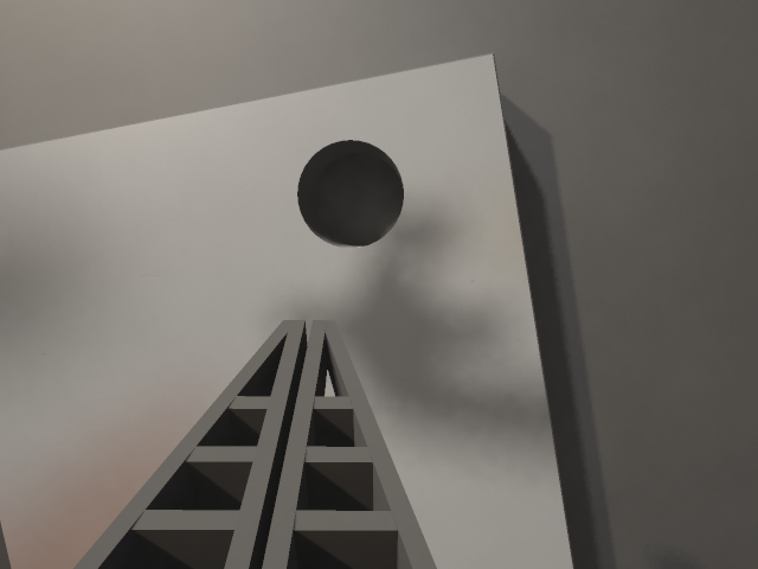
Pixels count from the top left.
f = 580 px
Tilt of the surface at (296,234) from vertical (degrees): 90
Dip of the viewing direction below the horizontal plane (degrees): 84
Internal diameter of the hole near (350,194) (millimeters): 31
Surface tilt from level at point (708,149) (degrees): 0
